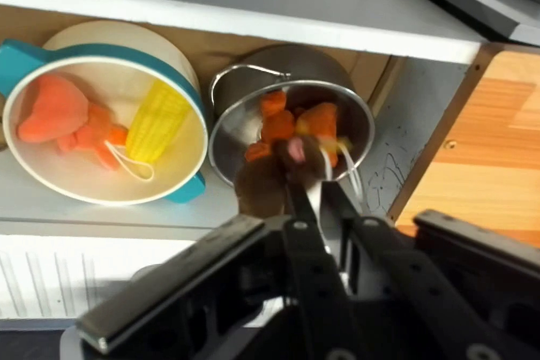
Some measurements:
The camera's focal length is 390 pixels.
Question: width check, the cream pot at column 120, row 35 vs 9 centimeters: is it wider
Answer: Yes

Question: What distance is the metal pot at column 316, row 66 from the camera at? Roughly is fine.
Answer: 27 centimeters

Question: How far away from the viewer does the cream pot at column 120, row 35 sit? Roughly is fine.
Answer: 24 centimeters

